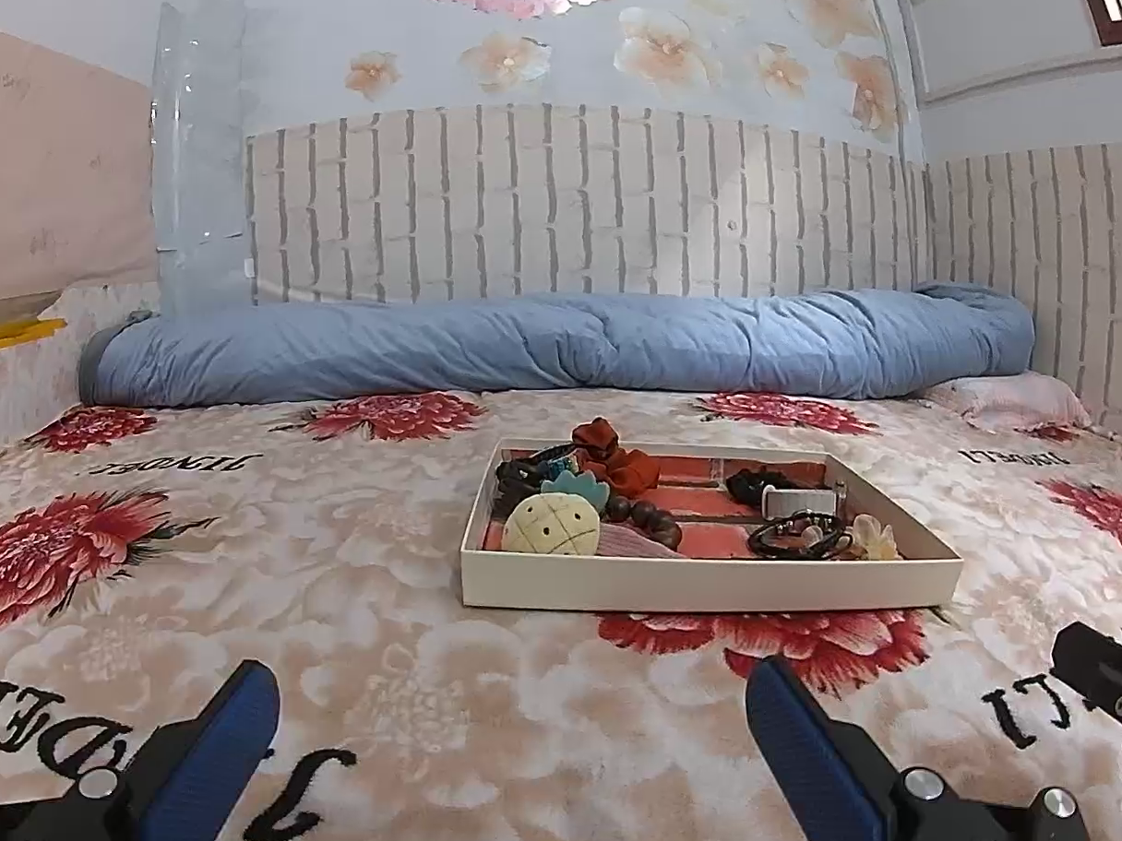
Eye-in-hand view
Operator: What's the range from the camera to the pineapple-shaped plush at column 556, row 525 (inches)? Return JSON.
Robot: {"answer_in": 12.9}
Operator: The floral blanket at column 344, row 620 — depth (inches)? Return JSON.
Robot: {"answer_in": 12.1}
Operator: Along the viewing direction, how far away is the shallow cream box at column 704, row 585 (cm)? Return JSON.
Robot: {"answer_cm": 30.4}
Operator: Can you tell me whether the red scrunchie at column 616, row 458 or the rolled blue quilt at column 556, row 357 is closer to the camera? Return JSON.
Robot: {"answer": "red scrunchie"}
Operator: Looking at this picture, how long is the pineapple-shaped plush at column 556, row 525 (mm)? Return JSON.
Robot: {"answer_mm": 57}
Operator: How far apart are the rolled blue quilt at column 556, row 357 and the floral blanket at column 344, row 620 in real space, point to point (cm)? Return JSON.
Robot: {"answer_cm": 69.1}
